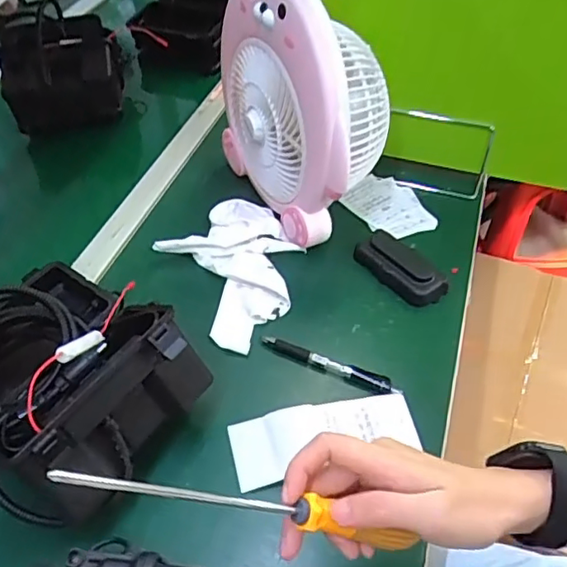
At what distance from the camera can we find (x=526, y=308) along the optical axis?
1284mm

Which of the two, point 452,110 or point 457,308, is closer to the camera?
point 457,308

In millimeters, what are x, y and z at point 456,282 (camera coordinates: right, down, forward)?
(184, -1, 626)

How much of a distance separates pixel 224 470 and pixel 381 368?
0.585 feet

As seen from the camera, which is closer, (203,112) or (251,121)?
(251,121)

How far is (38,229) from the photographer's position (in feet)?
3.187

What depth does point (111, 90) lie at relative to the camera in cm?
82.5

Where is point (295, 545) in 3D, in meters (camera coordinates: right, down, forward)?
(0.006, 0.155, 0.346)

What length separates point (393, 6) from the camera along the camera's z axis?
557 mm

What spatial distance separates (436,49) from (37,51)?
523 millimetres

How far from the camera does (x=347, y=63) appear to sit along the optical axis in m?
0.570

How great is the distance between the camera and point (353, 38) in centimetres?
60.3

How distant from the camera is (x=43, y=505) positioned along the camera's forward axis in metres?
0.426

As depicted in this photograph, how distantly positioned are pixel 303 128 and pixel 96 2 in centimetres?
99.9

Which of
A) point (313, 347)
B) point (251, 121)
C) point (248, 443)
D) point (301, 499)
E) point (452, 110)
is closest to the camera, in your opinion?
point (301, 499)

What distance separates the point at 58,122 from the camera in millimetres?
854

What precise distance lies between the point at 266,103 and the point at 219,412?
323mm

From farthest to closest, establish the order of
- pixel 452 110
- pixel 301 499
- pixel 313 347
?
pixel 452 110
pixel 313 347
pixel 301 499

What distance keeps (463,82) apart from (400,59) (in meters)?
0.083

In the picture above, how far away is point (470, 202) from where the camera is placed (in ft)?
2.340

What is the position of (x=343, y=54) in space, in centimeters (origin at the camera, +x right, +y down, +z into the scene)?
(6.0, -22.9, 57.4)

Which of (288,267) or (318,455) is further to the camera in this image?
(288,267)

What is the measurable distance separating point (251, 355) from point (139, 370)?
147 mm
